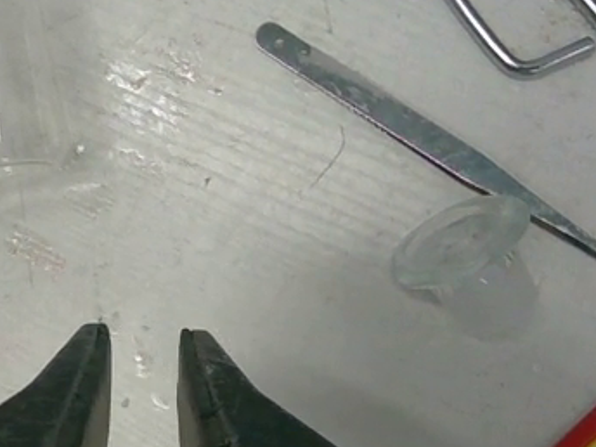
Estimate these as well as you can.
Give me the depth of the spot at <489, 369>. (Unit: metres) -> Around 0.226 m
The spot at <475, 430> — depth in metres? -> Around 0.226 m
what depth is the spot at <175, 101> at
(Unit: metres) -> Around 0.235 m
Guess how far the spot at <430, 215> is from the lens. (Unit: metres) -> Around 0.229 m
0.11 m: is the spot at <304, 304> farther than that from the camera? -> Yes
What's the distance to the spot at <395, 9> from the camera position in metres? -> Around 0.233 m
